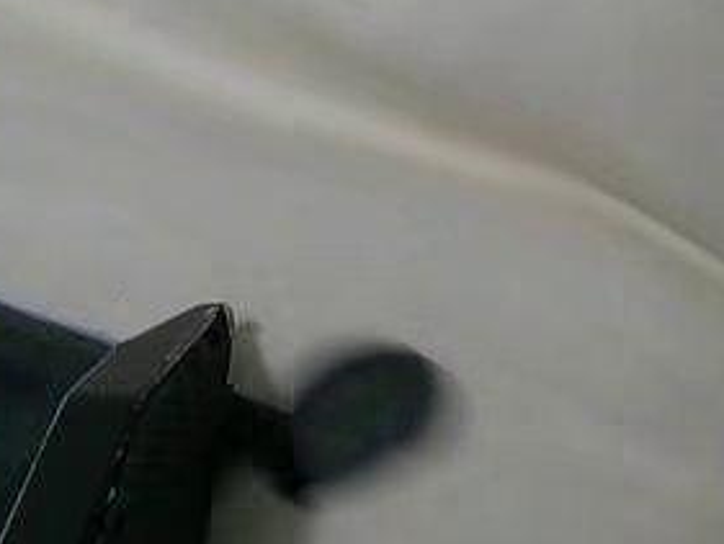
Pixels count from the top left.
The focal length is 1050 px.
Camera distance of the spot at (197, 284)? roughly 121 millimeters
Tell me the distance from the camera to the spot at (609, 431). roughly 102 millimeters
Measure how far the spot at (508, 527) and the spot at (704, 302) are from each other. roughly 32 millimeters
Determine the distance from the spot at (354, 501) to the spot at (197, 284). roughly 32 millimeters
